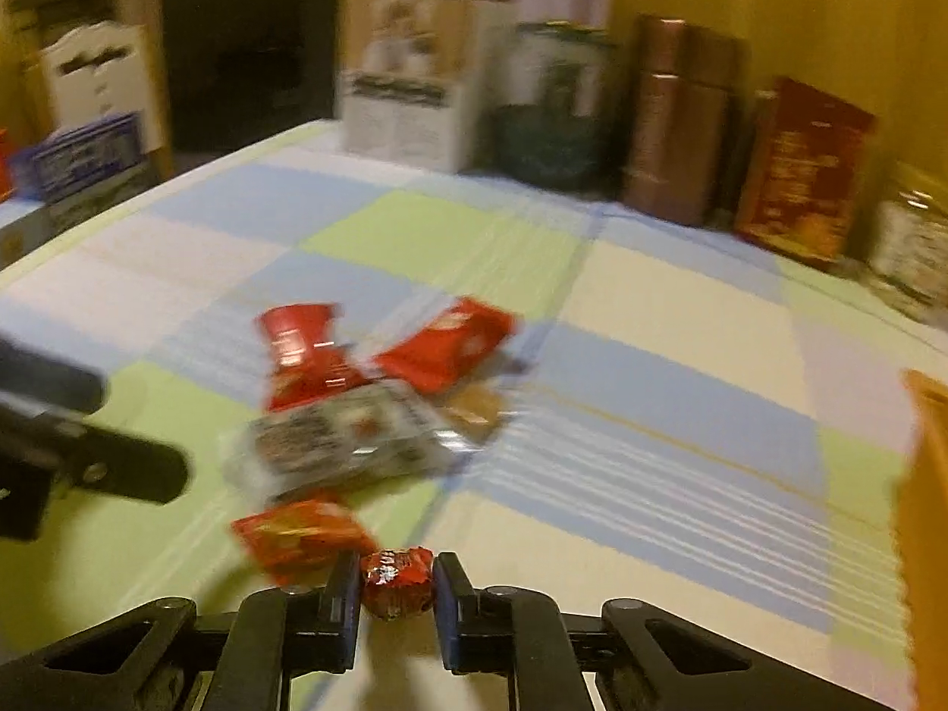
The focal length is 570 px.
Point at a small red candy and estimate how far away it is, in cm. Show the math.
Position in the image: (396, 581)
Edges: (397, 549), (397, 618)
Size in the image = 618 - 549 = 69 px
Actual size ≈ 1.6 cm
Depth = focal length · actual size / size in the image = 570 · 1.6 / 69 = 13.2 cm
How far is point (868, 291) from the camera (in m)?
0.392
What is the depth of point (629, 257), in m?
0.388
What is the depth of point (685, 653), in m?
0.073
